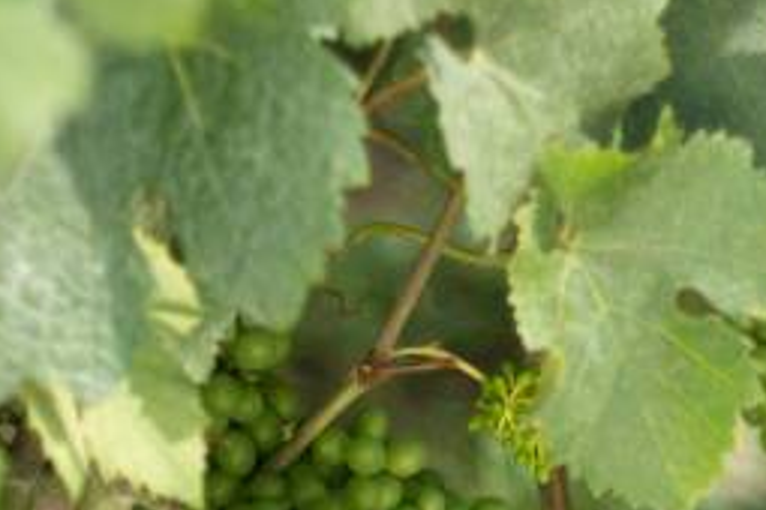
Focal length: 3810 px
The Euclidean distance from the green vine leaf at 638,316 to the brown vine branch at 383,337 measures 11.1cm.
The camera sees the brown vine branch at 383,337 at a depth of 112.3cm.
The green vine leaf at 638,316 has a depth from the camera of 104.0cm.
